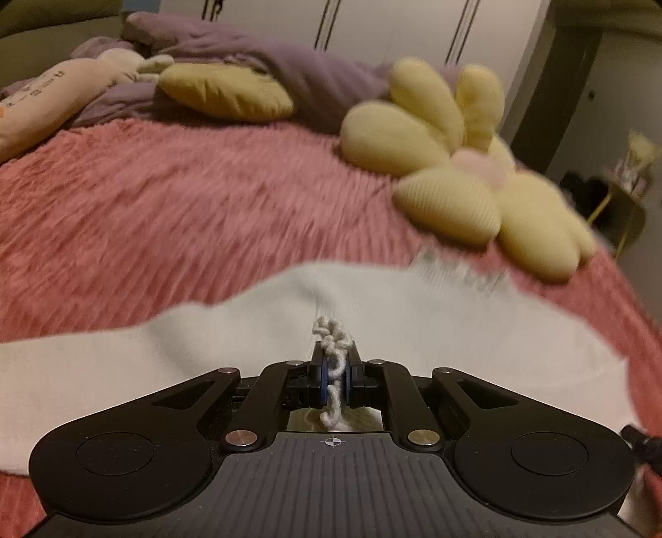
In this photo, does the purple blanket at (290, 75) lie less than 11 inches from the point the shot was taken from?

no

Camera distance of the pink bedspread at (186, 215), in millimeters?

288 millimeters

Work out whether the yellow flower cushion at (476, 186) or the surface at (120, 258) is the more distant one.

the yellow flower cushion at (476, 186)

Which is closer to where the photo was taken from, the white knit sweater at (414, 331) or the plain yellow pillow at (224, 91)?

the white knit sweater

